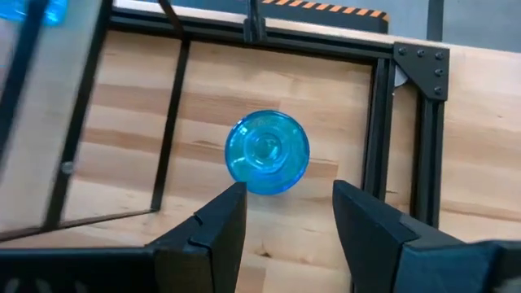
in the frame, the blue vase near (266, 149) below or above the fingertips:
Above.
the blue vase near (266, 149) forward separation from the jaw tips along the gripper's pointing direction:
10.2 centimetres.
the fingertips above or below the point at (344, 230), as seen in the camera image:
Above.
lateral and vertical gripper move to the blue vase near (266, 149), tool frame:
Left 1.0 centimetres, down 2.1 centimetres.
